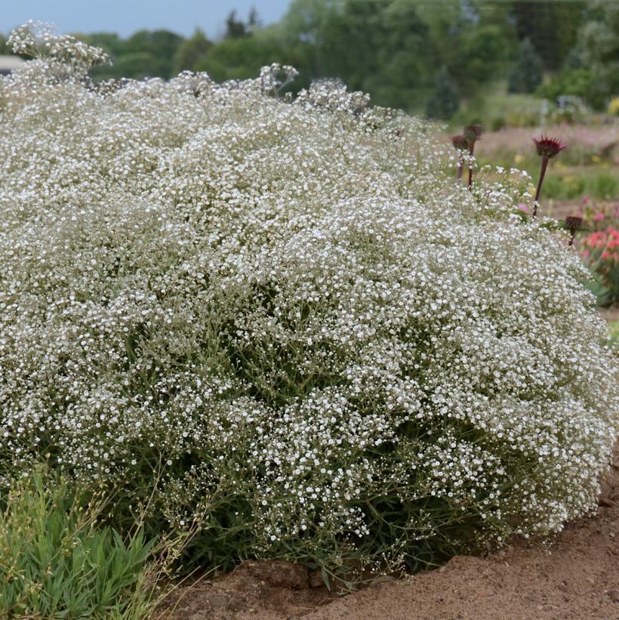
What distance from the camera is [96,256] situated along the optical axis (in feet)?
17.9

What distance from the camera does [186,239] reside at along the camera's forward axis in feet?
18.0

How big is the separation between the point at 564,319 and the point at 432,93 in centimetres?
5262

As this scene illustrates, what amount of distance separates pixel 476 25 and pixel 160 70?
31575mm

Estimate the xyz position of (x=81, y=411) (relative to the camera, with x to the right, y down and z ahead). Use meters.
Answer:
(-1.37, 0.61, 4.82)

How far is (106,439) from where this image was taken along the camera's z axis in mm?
4738

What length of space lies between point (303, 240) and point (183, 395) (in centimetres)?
126

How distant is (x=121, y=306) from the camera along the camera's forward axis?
494cm

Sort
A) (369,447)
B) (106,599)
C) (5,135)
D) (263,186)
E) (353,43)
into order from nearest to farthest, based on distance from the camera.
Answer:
1. (106,599)
2. (369,447)
3. (263,186)
4. (5,135)
5. (353,43)

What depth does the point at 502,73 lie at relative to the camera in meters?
60.6

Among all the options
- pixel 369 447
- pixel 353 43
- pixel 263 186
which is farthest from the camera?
pixel 353 43

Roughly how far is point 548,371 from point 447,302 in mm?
842

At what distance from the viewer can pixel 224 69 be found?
6069 cm

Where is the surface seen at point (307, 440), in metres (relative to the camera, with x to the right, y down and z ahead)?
(-0.01, 0.78, 4.76)

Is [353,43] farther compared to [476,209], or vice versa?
[353,43]

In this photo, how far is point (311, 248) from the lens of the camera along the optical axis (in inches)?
201

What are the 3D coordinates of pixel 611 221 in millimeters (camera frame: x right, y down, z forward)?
(5180, -1513, 13688)

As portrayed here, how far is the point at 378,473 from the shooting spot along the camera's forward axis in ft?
15.1

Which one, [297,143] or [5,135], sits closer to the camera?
[297,143]

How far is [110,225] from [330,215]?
1.52m

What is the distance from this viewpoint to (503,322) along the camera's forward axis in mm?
5332

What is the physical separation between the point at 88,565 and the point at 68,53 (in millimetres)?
5786

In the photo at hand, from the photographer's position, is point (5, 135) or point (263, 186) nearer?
point (263, 186)
